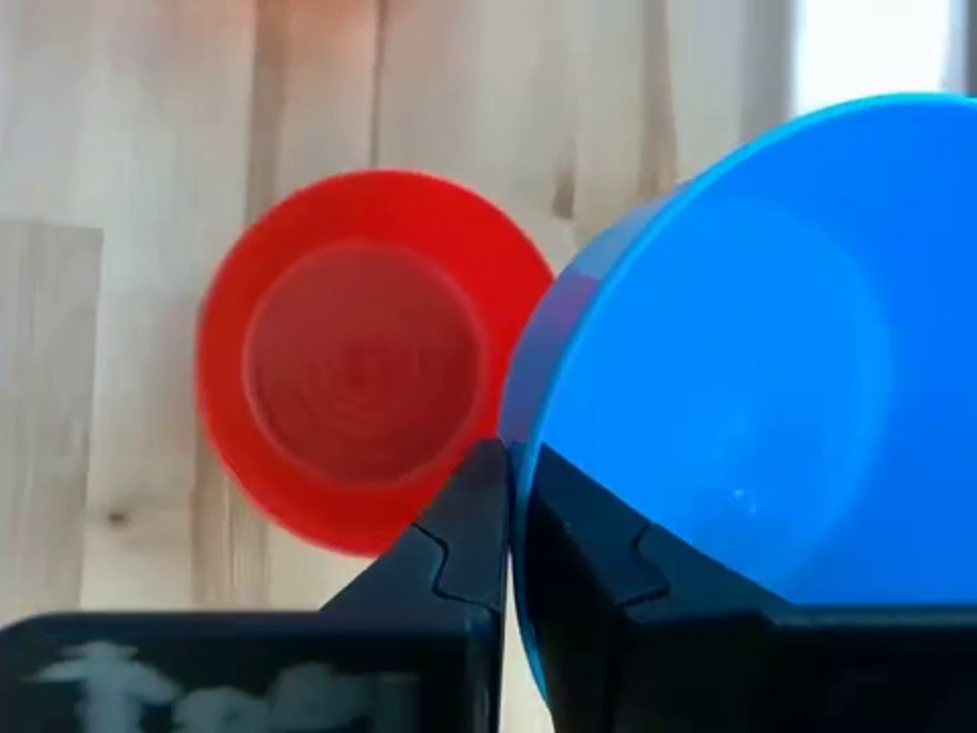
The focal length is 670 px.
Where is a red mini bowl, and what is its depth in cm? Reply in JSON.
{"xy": [379, 286], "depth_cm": 24.3}
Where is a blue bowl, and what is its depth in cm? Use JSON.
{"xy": [815, 357], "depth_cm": 14.7}
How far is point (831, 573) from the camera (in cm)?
15.1
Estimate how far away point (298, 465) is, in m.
0.23
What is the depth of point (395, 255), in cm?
24.3
